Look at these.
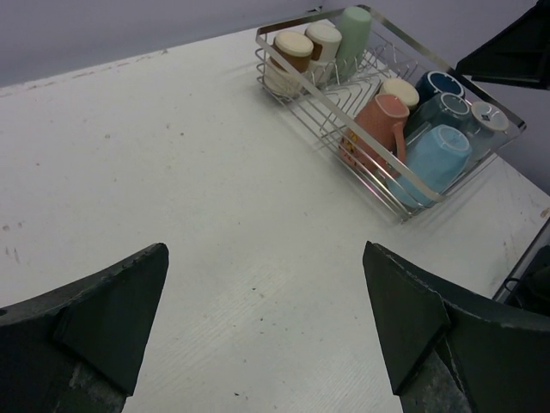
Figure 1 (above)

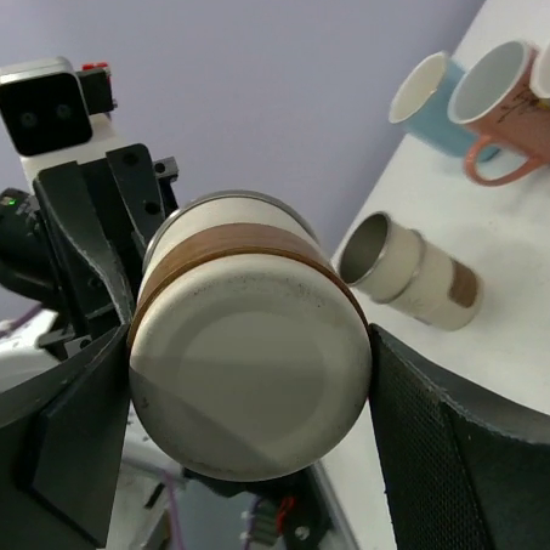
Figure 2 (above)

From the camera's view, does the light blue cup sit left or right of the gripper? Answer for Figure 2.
Right.

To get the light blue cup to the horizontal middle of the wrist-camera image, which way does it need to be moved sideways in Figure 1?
Left.

